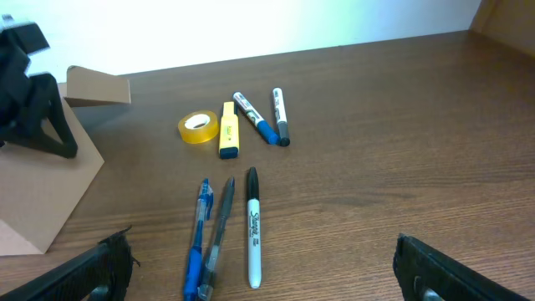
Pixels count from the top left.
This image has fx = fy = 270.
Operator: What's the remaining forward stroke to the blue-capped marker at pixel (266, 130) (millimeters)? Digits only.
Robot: 274
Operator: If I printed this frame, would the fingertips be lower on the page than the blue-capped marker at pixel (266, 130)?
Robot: Yes
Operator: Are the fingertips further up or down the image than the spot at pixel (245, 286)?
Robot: Up
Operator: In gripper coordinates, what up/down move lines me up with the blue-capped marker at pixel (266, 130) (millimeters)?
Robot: 59 down
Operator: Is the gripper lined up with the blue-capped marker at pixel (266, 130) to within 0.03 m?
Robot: No
